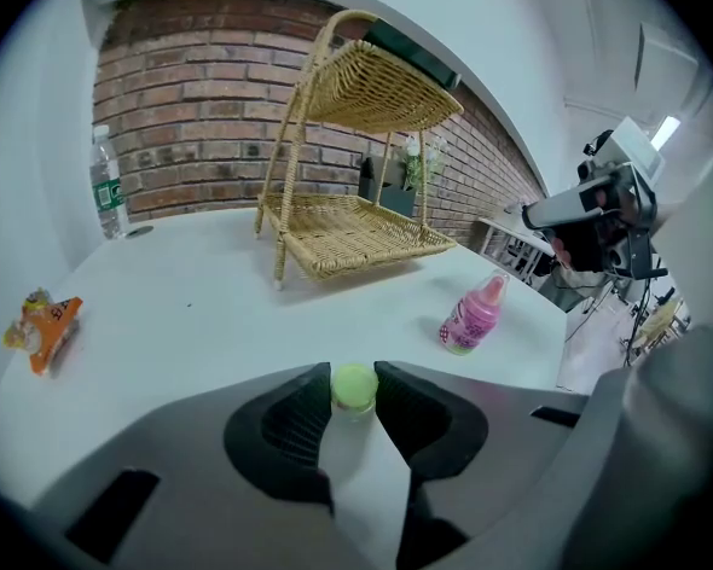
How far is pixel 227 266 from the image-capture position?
0.198 m

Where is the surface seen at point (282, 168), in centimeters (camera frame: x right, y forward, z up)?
(-22.9, 47.8, 36.1)

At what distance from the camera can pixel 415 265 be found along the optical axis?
11.18 inches

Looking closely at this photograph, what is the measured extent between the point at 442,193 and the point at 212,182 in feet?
3.489

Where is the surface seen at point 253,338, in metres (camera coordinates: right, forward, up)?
(-0.082, 0.131, -0.044)

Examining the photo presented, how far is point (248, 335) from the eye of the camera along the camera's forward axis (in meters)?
0.132

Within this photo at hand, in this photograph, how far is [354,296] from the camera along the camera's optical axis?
0.644 ft

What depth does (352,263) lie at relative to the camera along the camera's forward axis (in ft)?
0.467

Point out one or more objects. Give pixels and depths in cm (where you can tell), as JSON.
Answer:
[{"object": "wicker basket", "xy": [351, 233], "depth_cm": 28.8}, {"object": "green-capped bottle", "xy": [353, 383]}, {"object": "desk", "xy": [204, 318], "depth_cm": 13.3}]

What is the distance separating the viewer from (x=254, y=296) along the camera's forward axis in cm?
16.8

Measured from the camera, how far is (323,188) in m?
0.584

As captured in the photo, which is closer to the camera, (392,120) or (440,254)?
(392,120)

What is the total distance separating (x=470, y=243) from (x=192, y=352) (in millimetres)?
1729

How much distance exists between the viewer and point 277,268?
0.171 meters

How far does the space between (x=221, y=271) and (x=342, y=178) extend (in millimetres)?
562

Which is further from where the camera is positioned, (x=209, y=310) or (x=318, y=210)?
(x=318, y=210)

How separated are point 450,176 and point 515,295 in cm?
89.9

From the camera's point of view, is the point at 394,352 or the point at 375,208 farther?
the point at 375,208
